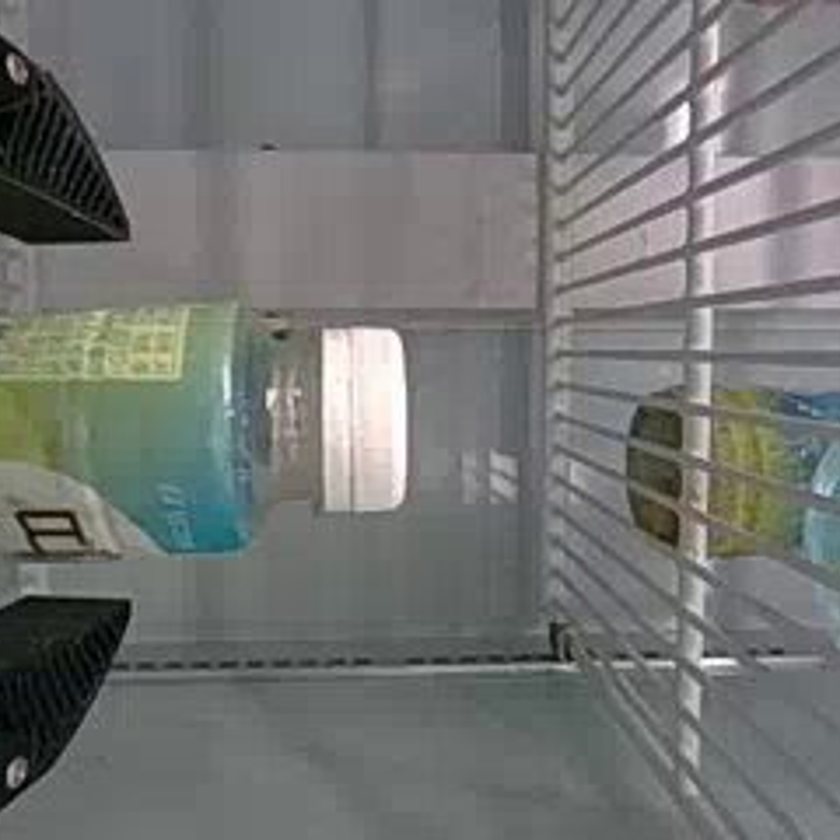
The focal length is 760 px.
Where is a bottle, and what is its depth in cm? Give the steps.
Location: (54, 435)
Opposite edges: (79, 312), (85, 557)
Span in the image = √((85 − 79)² + (557 − 312)²) = 245 px
True span ≈ 4.9 cm
Depth = focal length × true span ÷ span in the image = 760 × 4.9 ÷ 245 = 15.2 cm
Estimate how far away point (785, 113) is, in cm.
43.3
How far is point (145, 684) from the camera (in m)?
0.383
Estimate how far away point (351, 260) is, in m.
0.405
